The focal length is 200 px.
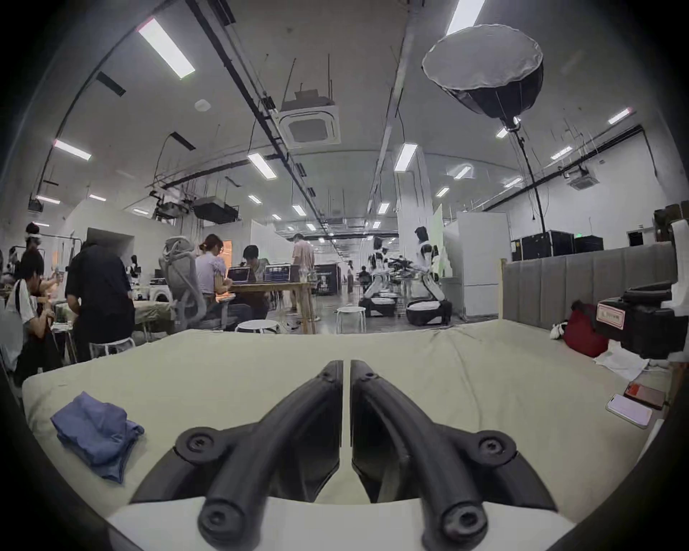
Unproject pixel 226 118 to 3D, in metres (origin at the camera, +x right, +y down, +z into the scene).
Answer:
(-3.053, -4.067, 3.636)

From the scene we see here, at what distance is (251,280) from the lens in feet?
7.138

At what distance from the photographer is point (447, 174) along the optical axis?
6.125 metres

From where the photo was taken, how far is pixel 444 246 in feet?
12.256

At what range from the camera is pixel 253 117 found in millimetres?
3771

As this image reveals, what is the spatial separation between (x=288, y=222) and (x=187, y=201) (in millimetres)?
4140

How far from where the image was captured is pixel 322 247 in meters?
8.139

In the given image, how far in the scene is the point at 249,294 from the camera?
95.28 inches

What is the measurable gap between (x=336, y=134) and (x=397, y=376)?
144.12 inches

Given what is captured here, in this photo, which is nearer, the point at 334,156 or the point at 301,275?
the point at 301,275

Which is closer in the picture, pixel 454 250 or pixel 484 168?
pixel 454 250

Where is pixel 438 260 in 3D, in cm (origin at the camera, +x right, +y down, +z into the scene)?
(157.0, -26.4, 321.4)

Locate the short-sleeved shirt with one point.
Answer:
[97, 434]

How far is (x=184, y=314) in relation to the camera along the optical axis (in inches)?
51.60

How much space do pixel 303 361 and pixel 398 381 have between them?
1.116ft

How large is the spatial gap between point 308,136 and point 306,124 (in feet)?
0.999

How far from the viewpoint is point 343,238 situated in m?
7.890

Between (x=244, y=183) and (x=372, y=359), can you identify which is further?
(x=244, y=183)
